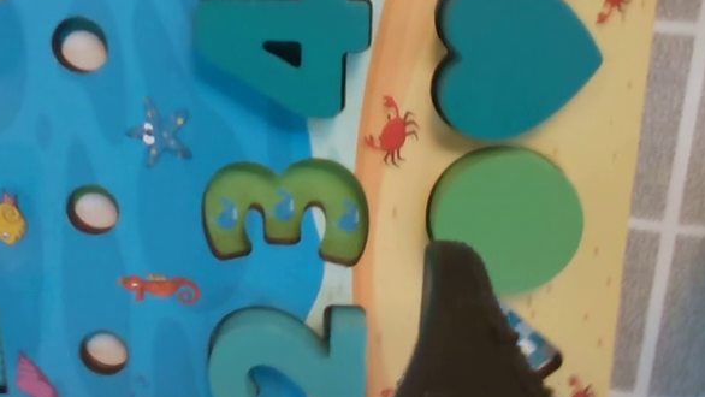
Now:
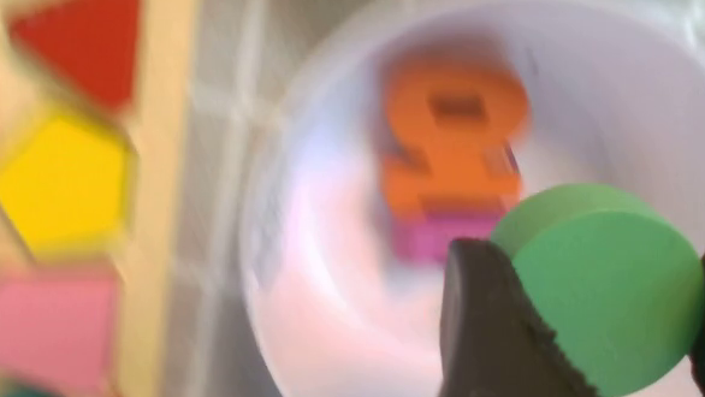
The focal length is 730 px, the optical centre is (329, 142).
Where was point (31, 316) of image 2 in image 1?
out of view
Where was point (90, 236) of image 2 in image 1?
out of view
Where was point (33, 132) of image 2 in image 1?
out of view
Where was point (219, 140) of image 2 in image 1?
out of view
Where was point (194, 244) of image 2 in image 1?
out of view
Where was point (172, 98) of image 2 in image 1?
out of view
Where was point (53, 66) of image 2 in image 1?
out of view
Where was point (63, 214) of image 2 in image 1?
out of view
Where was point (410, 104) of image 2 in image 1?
out of view
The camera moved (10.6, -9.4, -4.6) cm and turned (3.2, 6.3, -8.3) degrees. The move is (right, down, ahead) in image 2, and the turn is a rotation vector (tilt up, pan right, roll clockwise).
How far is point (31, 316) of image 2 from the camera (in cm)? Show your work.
In image 1: out of view, so can't triangulate
Depth by eye ≈ 19.7 cm
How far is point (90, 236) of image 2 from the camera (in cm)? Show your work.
In image 1: out of view, so can't triangulate
Depth by eye ≈ 19.7 cm
